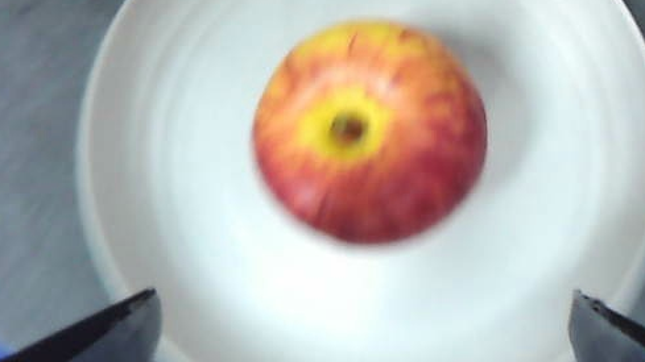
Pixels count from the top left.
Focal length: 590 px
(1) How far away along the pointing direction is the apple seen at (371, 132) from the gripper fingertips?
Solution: 1.7 in
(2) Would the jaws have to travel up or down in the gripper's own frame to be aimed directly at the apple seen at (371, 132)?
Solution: up
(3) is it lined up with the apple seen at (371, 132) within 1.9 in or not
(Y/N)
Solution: Y
